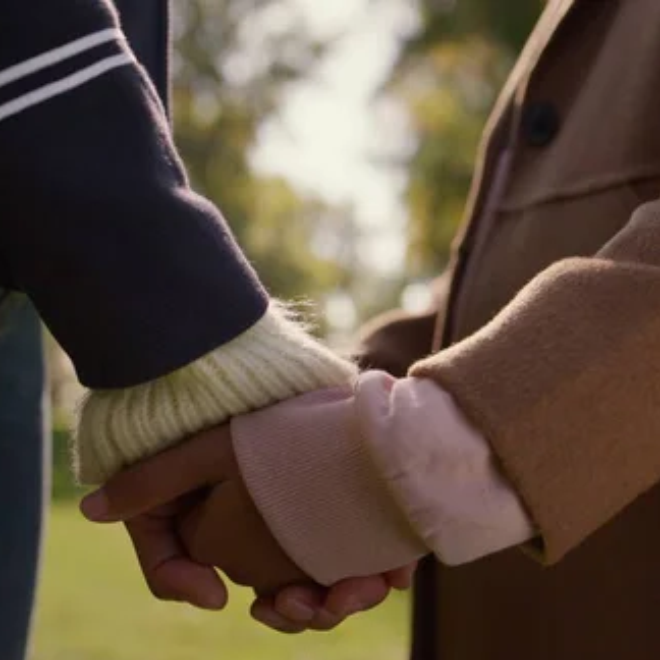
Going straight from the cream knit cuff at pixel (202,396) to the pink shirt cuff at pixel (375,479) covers 82 mm.
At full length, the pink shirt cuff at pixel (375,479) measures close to 124 mm.
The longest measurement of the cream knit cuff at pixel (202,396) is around 116 mm.
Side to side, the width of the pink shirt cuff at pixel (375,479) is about 85 mm.
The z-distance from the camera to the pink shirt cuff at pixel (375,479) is 963 mm.
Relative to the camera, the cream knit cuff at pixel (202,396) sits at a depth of 960 mm.
